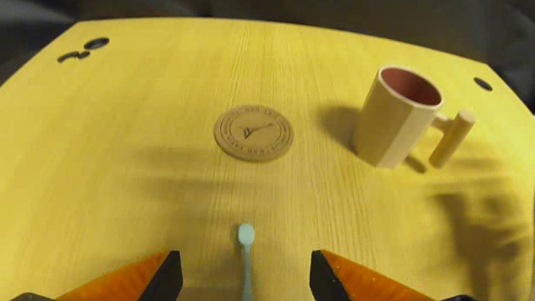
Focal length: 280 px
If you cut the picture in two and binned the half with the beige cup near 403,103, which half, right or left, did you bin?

right

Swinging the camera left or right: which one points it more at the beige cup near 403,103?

right

